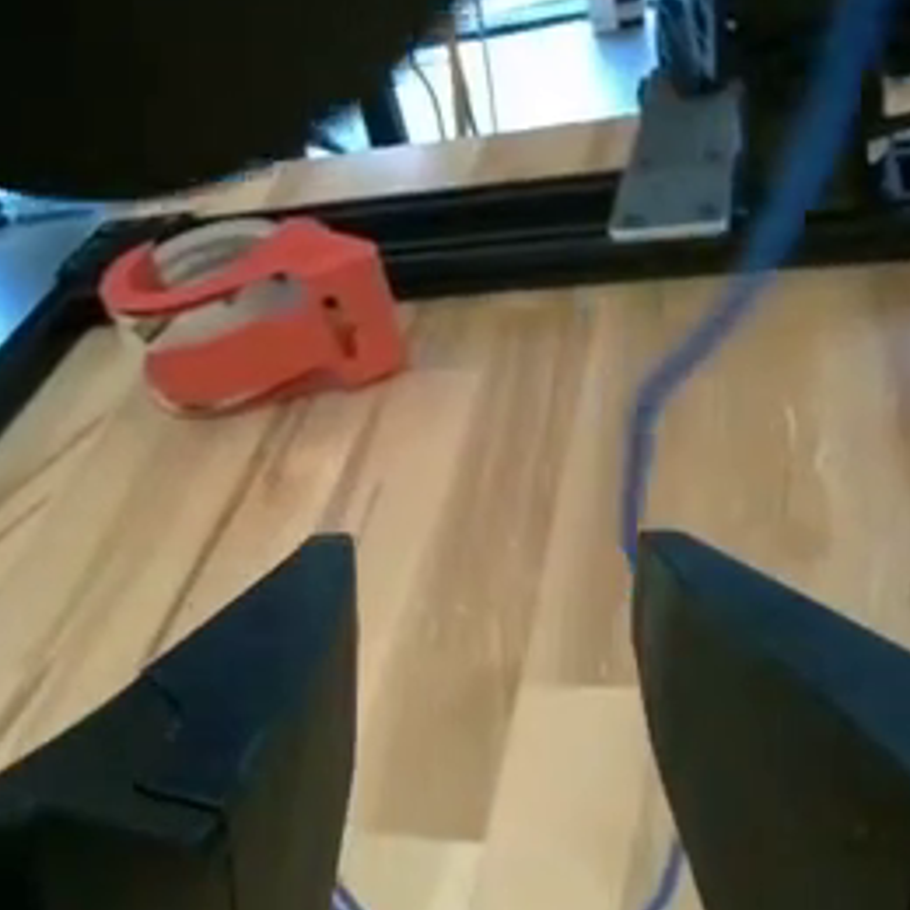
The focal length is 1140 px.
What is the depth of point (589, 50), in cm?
300.7
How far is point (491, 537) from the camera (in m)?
0.388
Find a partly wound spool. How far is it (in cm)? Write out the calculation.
Location: (253, 302)
Edges: (125, 335), (387, 284)
Size in the image = √((387 − 125)² + (335 − 284)²) = 267 px
Actual size ≈ 11.5 cm
Distance from the camera = focal length × actual size ÷ size in the image = 1140 × 11.5 ÷ 267 = 49.1 cm
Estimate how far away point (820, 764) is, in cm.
6.7
